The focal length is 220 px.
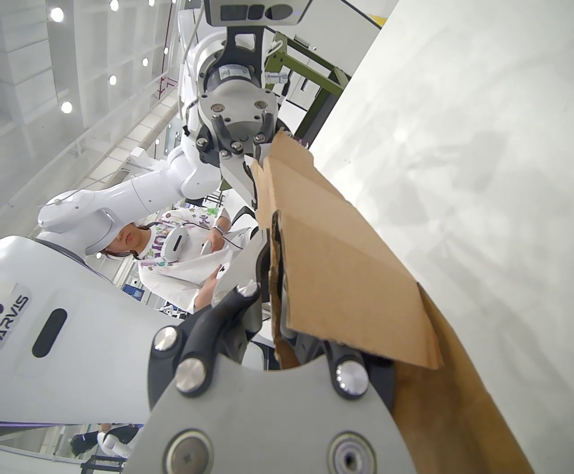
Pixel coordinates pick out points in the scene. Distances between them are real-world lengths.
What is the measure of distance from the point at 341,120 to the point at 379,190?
0.240m

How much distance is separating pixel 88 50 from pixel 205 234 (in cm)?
571.1

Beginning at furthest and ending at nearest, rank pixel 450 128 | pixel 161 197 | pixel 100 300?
pixel 161 197 → pixel 100 300 → pixel 450 128

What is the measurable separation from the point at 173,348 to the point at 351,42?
63.99 inches

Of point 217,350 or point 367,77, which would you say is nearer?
point 217,350

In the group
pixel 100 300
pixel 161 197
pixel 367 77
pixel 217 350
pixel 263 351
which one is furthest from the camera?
pixel 263 351

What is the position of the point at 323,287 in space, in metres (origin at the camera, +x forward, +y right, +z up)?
(0.075, 0.016, -0.021)

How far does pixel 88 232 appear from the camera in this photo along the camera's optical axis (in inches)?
17.41

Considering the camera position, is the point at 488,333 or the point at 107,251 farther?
the point at 107,251

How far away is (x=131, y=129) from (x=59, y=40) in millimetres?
2632

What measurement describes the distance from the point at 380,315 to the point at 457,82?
30.0 cm

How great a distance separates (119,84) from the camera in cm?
502.6

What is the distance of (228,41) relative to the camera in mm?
186

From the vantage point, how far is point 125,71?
5.008 meters

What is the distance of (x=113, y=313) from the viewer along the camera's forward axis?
375mm

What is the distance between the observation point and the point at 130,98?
17.782ft

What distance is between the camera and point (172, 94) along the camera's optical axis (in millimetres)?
6154

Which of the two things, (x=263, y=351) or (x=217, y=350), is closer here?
(x=217, y=350)

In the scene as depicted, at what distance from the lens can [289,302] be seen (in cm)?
6.7

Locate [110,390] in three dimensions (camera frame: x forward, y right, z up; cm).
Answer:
(33.3, -28.3, -27.5)

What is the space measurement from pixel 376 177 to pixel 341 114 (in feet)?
0.766

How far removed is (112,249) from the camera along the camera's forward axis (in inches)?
34.38

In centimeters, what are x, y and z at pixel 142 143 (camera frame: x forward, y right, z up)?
(563.9, -366.4, 227.7)
